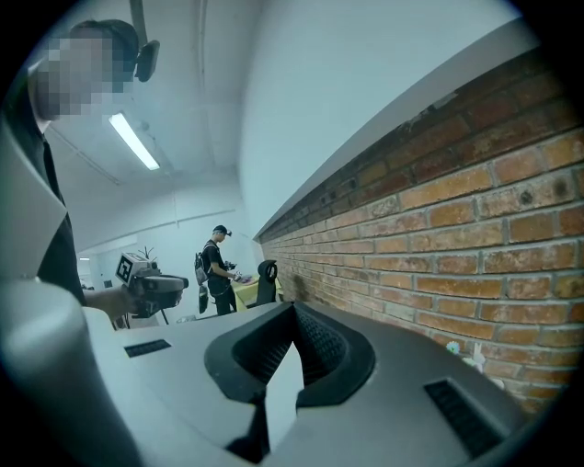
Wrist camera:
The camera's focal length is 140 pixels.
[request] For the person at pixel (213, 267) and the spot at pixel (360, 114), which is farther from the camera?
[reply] The person at pixel (213, 267) is more distant.
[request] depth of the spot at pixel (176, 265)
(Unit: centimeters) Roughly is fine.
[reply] Roughly 220 cm from the viewpoint.
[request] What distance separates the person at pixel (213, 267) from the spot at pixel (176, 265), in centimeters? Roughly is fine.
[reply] Estimated: 131 cm.
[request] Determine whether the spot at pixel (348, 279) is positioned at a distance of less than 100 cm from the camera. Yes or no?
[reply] Yes.
